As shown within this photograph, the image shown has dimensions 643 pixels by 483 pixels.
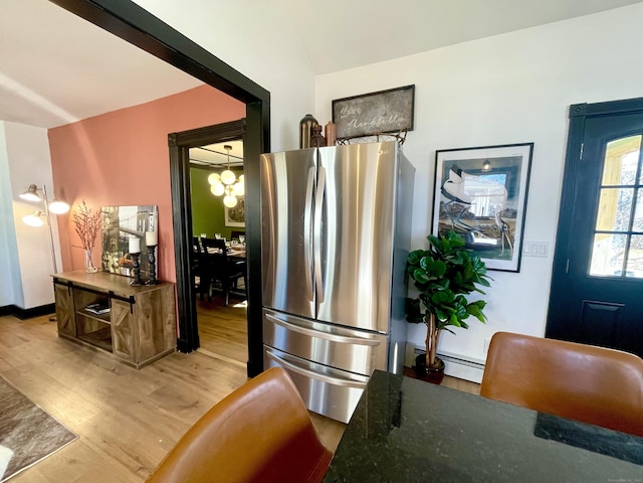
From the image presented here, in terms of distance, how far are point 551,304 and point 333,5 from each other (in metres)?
2.64

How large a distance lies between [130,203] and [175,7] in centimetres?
217

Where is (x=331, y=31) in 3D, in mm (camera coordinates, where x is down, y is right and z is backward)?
(-1644, 75, -2113)

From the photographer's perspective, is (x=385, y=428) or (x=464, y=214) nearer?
(x=385, y=428)

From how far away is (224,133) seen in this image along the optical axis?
88.6 inches

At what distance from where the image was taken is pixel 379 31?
80.1 inches

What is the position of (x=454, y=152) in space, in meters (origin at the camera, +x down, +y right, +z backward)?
(-0.69, 1.04, -2.10)

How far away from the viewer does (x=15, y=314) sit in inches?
138

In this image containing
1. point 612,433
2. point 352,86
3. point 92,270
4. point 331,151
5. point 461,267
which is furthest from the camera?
point 92,270

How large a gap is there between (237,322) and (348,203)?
8.29 feet

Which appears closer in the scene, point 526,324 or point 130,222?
point 526,324

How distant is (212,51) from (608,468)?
2.20m

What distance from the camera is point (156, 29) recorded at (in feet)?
3.93

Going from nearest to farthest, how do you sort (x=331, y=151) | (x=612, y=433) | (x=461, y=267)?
(x=612, y=433) < (x=331, y=151) < (x=461, y=267)

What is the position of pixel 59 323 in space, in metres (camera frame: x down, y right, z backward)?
(0.89, -2.84, -2.92)

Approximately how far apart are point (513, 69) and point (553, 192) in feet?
2.99

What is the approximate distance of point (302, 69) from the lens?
2.34m

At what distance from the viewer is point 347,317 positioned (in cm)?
164

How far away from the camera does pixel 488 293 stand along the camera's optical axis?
210 cm

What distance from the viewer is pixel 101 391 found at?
6.89ft

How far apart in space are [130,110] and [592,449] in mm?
3812

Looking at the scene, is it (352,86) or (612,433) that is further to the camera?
(352,86)

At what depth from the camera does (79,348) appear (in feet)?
9.00
